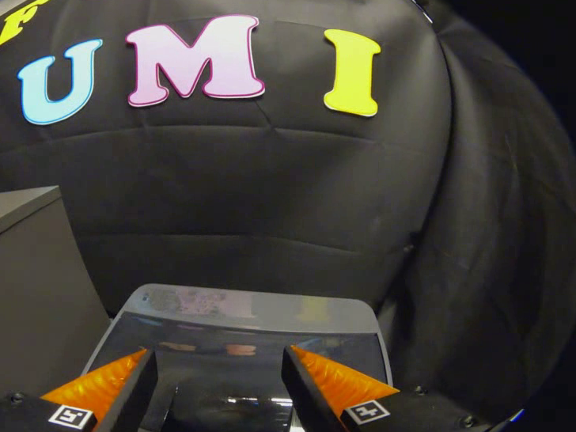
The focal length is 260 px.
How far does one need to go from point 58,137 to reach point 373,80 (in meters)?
0.924

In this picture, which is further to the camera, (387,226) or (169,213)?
(387,226)

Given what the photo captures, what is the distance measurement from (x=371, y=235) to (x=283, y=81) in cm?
55.8

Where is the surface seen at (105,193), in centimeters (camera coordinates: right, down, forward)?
(-51.7, -9.4, 61.7)

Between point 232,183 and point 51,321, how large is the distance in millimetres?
553

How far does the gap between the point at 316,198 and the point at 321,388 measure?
64.1 centimetres

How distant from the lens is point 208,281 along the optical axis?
2.564 feet

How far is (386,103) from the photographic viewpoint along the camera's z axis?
63.1 centimetres

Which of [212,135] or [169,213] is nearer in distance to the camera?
[212,135]

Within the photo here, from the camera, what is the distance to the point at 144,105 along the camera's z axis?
1.791 ft

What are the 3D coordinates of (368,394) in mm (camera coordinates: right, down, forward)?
(43, 84, 84)

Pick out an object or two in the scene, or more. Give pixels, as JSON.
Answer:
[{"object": "grey top-loading washing machine", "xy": [253, 305]}]

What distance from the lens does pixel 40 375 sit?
0.446 ft

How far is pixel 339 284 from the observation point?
2.802 ft

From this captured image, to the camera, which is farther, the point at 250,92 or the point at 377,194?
the point at 377,194

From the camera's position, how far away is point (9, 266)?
5.50 inches

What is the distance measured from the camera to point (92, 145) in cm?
55.4

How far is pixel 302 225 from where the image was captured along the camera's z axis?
74.2cm
